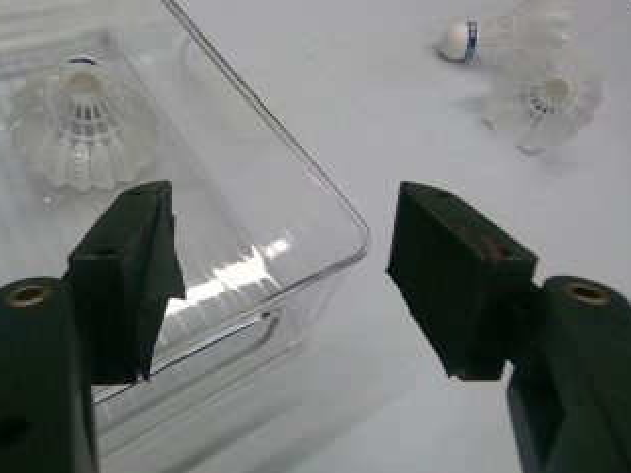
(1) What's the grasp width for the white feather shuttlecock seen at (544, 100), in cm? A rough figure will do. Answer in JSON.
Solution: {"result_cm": 6}
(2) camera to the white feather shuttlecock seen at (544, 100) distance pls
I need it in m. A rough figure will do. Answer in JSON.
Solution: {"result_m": 0.29}
